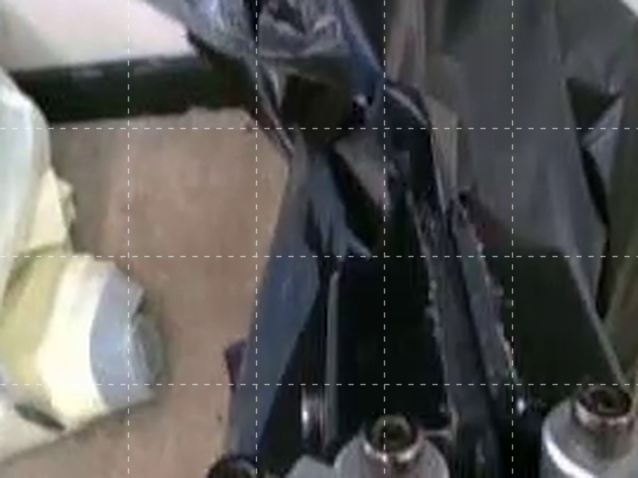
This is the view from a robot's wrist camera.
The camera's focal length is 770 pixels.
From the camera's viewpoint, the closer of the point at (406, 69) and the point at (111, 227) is the point at (406, 69).
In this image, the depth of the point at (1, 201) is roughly 22 in.
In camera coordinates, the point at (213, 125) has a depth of 26 in.
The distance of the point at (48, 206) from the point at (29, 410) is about 5 in.
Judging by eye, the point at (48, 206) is 24 in from the camera.
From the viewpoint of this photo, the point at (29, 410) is 22 in away.
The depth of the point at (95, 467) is 23 in.
